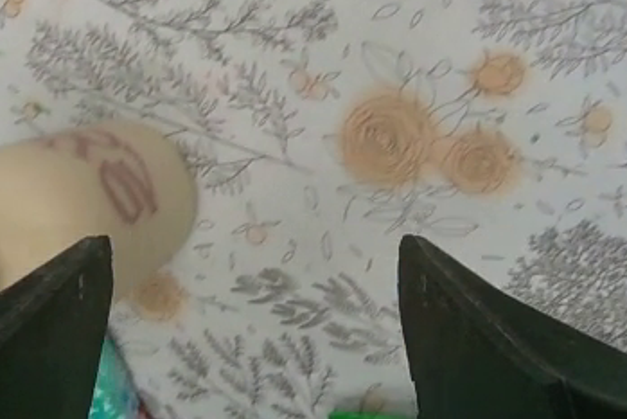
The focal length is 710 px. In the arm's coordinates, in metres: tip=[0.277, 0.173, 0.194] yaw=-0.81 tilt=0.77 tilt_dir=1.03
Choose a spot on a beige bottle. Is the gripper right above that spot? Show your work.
Beige bottle: at (26, 198)
Spot straight below the gripper: (357, 150)
Error right in the picture: about -0.096 m
Error up in the picture: about -0.005 m
Picture right, in the arm's axes = (cos(yaw), sin(yaw)) = (cos(-0.81), sin(-0.81)) = (0.689, -0.724)
Picture up, in the arm's axes = (-sin(yaw), cos(yaw)) = (0.724, 0.689)
Move = error right * picture right + error up * picture up = -0.096 * (0.689, -0.724) + (-0.005) * (0.724, 0.689) = (-0.070, 0.066) m
Goal = tip + move = (0.277, 0.173) + (-0.070, 0.066) = (0.207, 0.239) m
Length of the move = sqrt((-0.070)^2 + 0.066^2) = 0.096 m
Lined up (within 0.02 m)? 0.096 >= 0.02, so no
